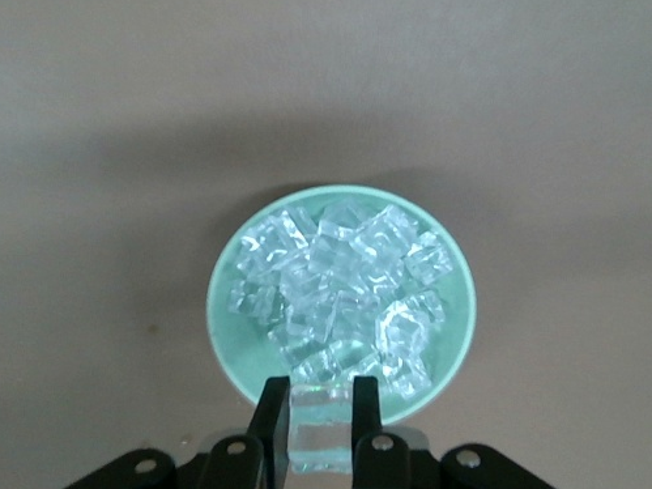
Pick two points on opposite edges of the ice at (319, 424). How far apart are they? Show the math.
Physical size ≈ 2.5 cm
Opposite edges: (319, 386), (319, 471)
Size in the image = 471 − 386 = 85 px
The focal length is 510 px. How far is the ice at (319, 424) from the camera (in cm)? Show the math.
Depth = focal length × physical size / size in the image = 510 × 2.5 / 85 = 15.0 cm
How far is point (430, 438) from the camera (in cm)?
33.6
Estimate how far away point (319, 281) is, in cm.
26.5
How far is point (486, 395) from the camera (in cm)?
33.0
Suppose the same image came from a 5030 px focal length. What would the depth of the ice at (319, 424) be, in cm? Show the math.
Depth = focal length × physical size / size in the image = 5030 × 2.5 / 85 = 147.9 cm
